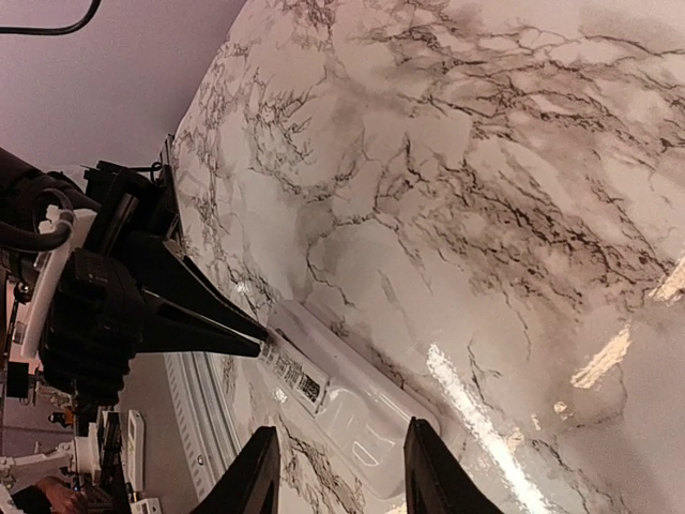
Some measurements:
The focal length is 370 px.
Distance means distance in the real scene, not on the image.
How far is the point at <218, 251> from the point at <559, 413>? Close to 12.5 inches.
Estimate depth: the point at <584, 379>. The depth is 4.1 inches.
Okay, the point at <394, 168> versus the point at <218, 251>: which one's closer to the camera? That would be the point at <394, 168>.
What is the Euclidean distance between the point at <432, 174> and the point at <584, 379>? About 4.6 inches.
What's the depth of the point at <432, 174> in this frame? It's roughly 6.9 inches from the lens.
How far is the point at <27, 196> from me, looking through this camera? Looks like 5.2 inches.
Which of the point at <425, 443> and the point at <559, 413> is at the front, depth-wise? Pretty sure it's the point at <425, 443>.
